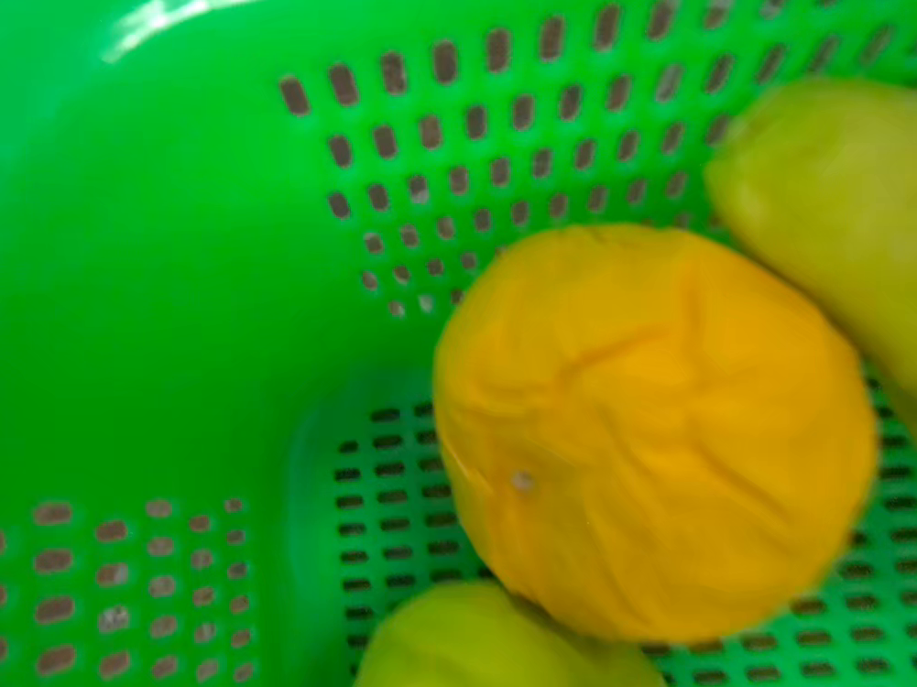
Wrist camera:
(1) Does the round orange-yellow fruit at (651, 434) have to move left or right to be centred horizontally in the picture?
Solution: Left
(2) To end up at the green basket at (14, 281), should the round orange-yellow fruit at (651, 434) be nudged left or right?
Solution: Left
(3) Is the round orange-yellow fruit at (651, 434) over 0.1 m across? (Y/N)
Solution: N
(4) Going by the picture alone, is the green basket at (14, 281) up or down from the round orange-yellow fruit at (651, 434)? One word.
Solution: Up
